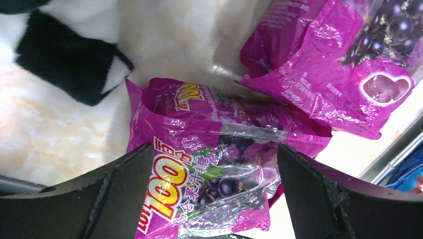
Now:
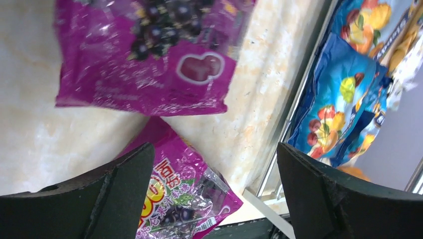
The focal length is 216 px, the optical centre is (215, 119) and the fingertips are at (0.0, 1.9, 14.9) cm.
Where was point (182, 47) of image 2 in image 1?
[379, 63]
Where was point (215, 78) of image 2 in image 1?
[391, 104]
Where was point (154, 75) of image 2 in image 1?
[339, 82]
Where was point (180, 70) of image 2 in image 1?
[363, 85]
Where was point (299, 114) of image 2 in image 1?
[410, 162]
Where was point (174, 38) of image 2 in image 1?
[378, 52]
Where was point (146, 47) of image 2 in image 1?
[354, 53]
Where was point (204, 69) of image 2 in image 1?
[389, 91]
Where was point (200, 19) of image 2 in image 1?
[416, 39]
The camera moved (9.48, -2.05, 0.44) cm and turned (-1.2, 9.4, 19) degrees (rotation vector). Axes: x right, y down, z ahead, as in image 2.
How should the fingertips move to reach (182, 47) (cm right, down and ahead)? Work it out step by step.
Match in image 1: (379, 63)
Lens distortion: small
Without the rotation = (379, 63) rotated by (1.2, -9.4, -19) degrees = (306, 23)
Shift in x = 306 - 182 = 124 px
Pixels from centre = 306 - 215 = 91 px
Depth = (focal length * move right - pixels from centre * move ahead) / shift = (216 * 9.48 - 91 * 0.44) / 124 = (2047.68 - 40.04) / 124 = 2007.64 / 124 = 16.2 cm
Right of the camera = (x - centre x) * depth / focal length = (182 - 215) * 16.2 / 216 = -2.5 cm
Down from the camera = (y - centre y) * depth / focal length = (47 - 119) * 16.2 / 216 = -5.4 cm
Offset = (right, down, depth) - fingertips = (-2.5, -5.4, 16.2) - (0.0, 1.9, 14.9) = (-2.5, -7.3, 1.3) cm
Between the fingers? no
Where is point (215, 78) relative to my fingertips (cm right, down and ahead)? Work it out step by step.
Match in image 1: (391, 104)
Lens distortion: small
Without the rotation = (391, 104) rotated by (1.2, -9.4, -19) degrees = (327, 56)
Shift in x = 327 - 215 = 112 px
Pixels from centre = 327 - 215 = 112 px
Depth = (focal length * move right - pixels from centre * move ahead) / shift = (216 * 9.48 - 112 * 0.44) / 112 = (2047.68 - 49.28) / 112 = 1998.4 / 112 = 17.8 cm
Right of the camera = (x - centre x) * depth / focal length = (215 - 215) * 17.8 / 216 = 0.0 cm
Down from the camera = (y - centre y) * depth / focal length = (78 - 119) * 17.8 / 216 = -3.4 cm
Offset = (right, down, depth) - fingertips = (0.0, -3.4, 17.8) - (0.0, 1.9, 14.9) = (0.0, -5.3, 2.9) cm
Between the fingers? no
